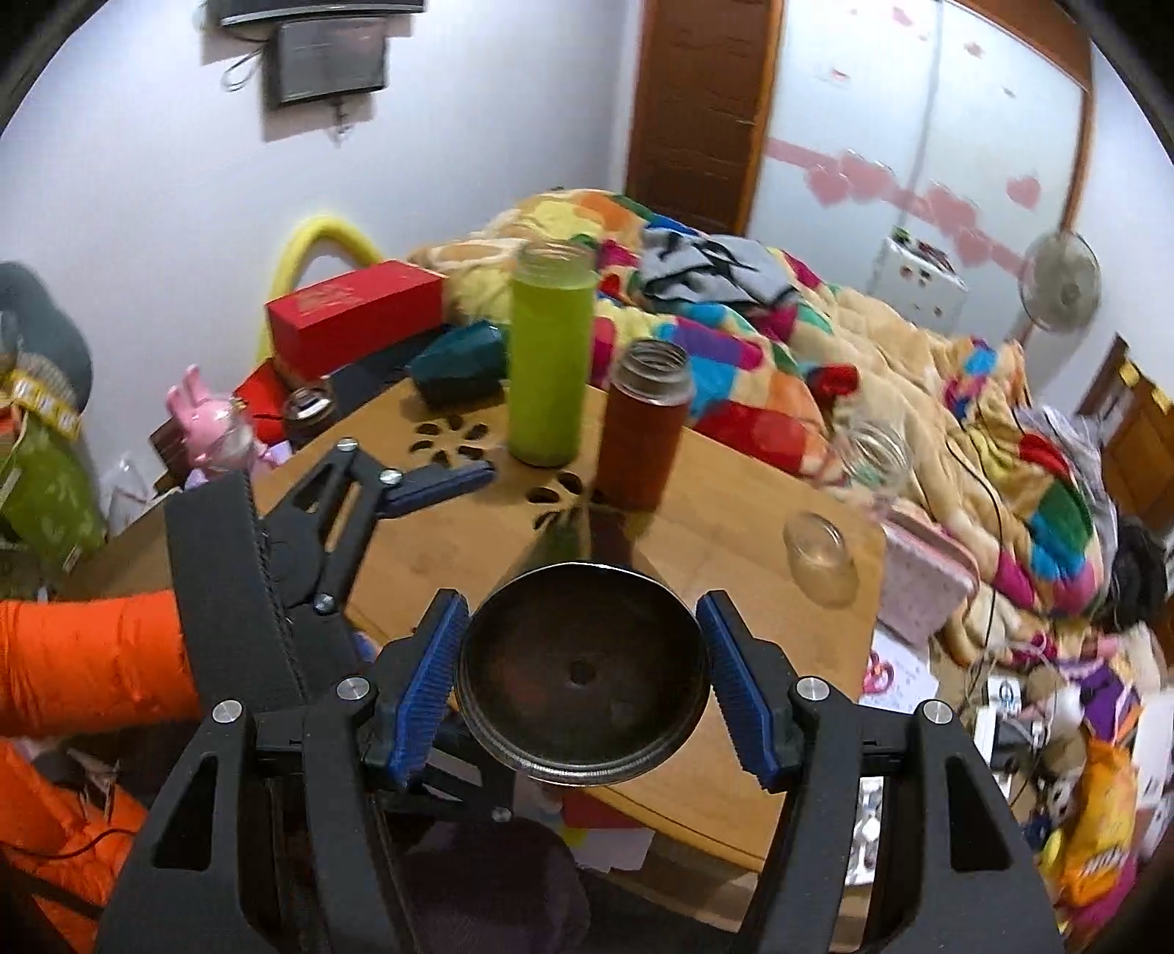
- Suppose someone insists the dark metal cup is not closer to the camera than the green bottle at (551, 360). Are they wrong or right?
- wrong
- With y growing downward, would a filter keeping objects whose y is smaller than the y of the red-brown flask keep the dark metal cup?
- no
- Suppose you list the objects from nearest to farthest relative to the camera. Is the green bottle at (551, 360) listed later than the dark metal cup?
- yes
